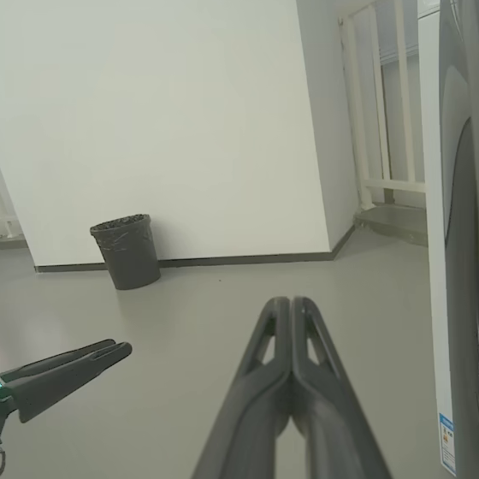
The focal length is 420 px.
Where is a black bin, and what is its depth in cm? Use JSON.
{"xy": [125, 250], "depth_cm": 179.9}
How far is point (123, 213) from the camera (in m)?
1.986
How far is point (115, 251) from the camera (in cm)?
179.0
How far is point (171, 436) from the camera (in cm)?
88.5
